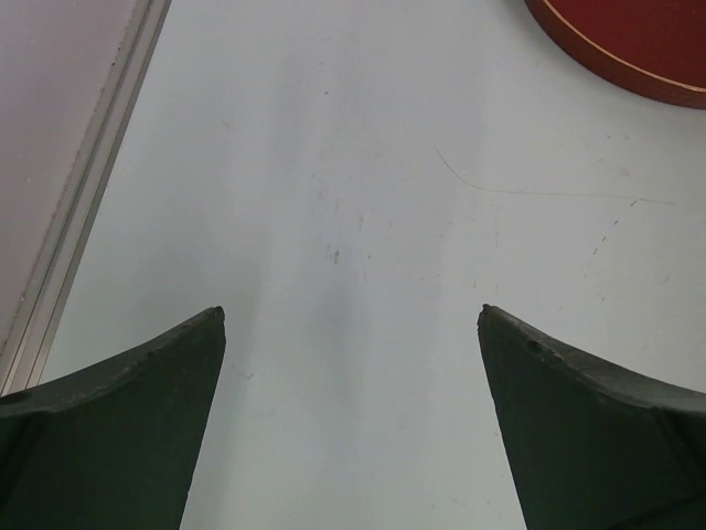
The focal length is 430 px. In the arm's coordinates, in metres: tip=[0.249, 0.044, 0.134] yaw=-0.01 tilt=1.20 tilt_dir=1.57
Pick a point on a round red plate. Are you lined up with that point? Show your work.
Round red plate: at (623, 45)
Where the gripper would land, going straight down: (362, 359)
Error right in the image ≈ 0.201 m
Error up in the image ≈ 0.229 m
Image right, in the arm's axes = (cos(yaw), sin(yaw)) = (cos(-0.01), sin(-0.01)) = (1.000, -0.010)
Image up, in the arm's axes = (-sin(yaw), cos(yaw)) = (0.010, 1.000)
Move = error right × image right + error up × image up = 0.201 × (1.000, -0.010) + 0.229 × (0.010, 1.000) = (0.203, 0.227) m
Goal = tip + move = (0.249, 0.044) + (0.203, 0.227) = (0.452, 0.271) m
Distance to move = √(0.203² + 0.227²) = 0.305 m
Lined up (within 0.02 m)? 0.305 ≥ 0.02, so no
